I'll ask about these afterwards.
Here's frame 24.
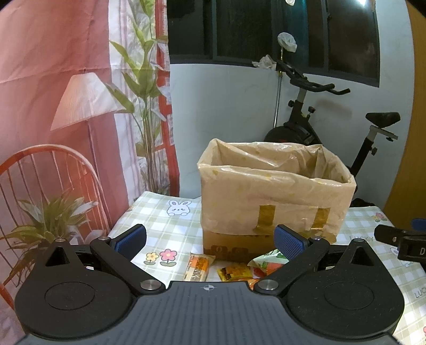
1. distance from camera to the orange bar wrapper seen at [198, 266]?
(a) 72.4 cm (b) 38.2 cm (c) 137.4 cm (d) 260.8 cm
(b) 38.2 cm
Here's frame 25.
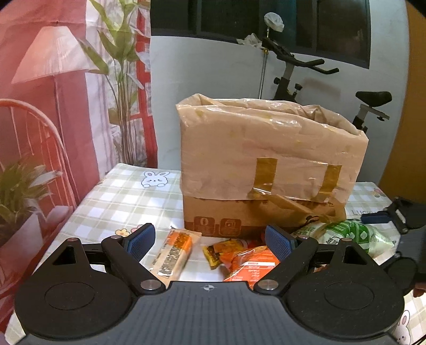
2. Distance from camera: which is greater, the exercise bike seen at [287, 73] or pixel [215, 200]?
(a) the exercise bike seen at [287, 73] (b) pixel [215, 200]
(a) the exercise bike seen at [287, 73]
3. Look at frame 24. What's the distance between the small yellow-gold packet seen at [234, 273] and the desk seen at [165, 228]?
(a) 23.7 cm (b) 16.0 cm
(a) 23.7 cm
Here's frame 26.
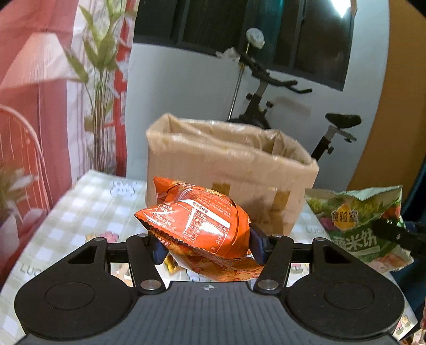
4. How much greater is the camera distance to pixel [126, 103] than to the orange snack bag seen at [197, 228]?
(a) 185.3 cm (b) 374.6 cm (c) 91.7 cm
(c) 91.7 cm
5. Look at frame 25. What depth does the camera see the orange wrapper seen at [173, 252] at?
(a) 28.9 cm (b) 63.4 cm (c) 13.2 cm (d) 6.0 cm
(a) 28.9 cm
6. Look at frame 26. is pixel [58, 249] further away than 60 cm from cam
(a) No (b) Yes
(a) No
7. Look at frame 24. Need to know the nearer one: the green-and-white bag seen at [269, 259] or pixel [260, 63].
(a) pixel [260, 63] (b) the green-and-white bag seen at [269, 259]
(b) the green-and-white bag seen at [269, 259]
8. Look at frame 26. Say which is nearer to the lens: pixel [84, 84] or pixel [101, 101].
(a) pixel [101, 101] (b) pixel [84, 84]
(b) pixel [84, 84]
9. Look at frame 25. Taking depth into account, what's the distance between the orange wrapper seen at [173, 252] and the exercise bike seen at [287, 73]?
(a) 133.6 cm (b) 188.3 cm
(a) 133.6 cm
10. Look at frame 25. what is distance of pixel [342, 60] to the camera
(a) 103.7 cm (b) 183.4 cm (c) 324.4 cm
(a) 103.7 cm
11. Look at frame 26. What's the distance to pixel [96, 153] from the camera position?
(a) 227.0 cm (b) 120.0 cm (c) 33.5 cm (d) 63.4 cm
(d) 63.4 cm
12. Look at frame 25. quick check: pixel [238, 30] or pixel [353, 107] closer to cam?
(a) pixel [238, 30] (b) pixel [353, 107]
(b) pixel [353, 107]
